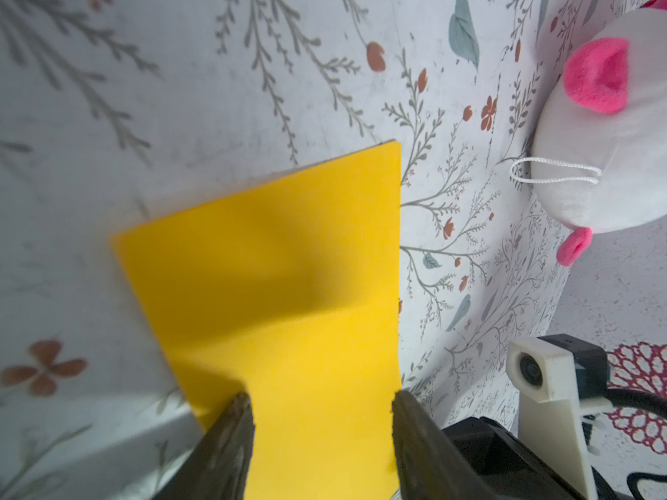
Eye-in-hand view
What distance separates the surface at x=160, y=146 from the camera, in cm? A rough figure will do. Looks like 6cm.
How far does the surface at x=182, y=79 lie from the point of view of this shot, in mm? 59mm.
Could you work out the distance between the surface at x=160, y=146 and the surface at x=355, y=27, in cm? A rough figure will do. I get 6cm.
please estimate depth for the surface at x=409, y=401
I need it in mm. Looks like 85mm.
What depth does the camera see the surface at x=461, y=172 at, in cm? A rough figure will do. About 15cm from the camera.
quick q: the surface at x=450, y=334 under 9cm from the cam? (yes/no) No
